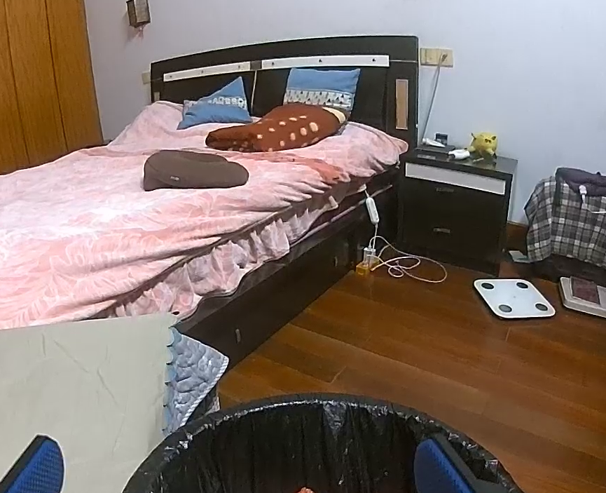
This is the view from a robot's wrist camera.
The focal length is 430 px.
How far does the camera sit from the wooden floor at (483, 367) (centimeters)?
122.1cm.
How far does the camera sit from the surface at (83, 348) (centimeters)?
51.5cm.
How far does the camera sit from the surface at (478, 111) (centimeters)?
191.9cm.
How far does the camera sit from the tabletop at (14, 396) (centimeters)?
41.9cm.
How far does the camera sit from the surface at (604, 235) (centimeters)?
151.9cm.
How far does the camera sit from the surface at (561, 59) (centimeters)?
160.7cm.
